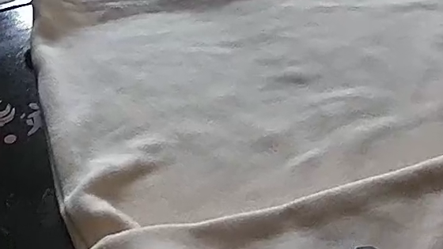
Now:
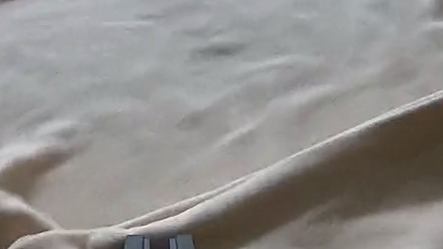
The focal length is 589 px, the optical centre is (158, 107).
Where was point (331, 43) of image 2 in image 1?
[396, 77]
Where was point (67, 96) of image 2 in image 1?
[155, 115]
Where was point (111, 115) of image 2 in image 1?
[193, 134]
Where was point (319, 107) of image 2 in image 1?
[381, 137]
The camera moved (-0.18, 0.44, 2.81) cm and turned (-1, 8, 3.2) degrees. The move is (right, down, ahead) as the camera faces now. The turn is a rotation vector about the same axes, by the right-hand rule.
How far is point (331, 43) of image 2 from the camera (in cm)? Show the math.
Same point in image 1: (396, 77)
Lens distortion: too large to triangulate
Depth ≈ 27.6 cm
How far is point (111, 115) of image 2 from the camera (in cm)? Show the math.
Same point in image 1: (193, 134)
Lens distortion: small
Corrected for the turn = (193, 134) rotated by (1, -8, -3.2) degrees = (112, 124)
Disparity in y = 124 - 115 = 9 px, too small to triangulate
Depth ≈ 24.0 cm
